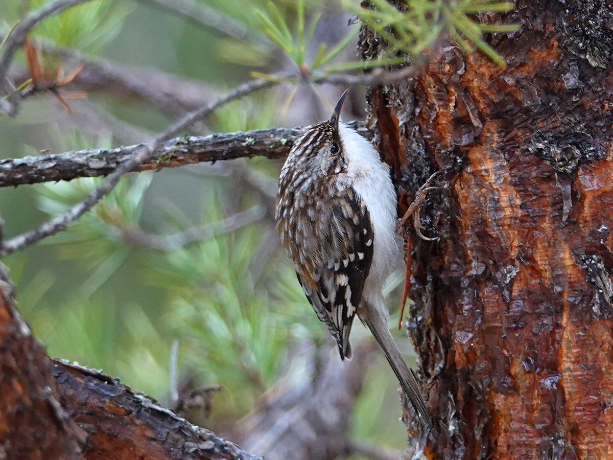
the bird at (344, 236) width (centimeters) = 4.0
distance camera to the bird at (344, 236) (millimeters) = 350
